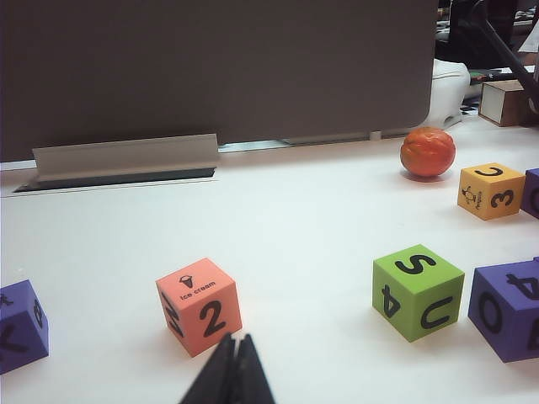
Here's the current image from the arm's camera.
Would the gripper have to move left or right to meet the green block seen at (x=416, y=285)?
Should be right.
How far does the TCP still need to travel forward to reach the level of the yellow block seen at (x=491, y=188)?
Approximately 13.1 inches.
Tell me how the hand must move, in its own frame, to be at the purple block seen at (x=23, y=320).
The fingertips will meet the purple block seen at (x=23, y=320) after a gripper-frame move of 7.8 inches to the left, 6.5 inches down and 5.8 inches forward.
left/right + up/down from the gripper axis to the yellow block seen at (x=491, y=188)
To line the gripper up with the yellow block seen at (x=491, y=188) in its own frame, it should move 10.0 inches to the right and 5.5 inches down.
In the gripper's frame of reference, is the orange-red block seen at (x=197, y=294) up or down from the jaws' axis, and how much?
The up/down offset of the orange-red block seen at (x=197, y=294) from the tool axis, in the tool frame, is 5.7 inches down.
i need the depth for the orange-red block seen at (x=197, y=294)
Roughly 12.1 inches.
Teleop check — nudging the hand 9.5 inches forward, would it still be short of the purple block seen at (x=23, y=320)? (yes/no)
No.
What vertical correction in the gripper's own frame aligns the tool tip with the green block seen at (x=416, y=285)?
The up/down offset of the green block seen at (x=416, y=285) from the tool axis, in the gripper frame, is 5.0 inches down.
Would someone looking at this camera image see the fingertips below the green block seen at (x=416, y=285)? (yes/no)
Yes.
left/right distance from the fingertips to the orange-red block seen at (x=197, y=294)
I'd say 2.2 inches to the left.
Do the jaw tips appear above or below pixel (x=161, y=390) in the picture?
In the picture, the jaw tips are above pixel (x=161, y=390).
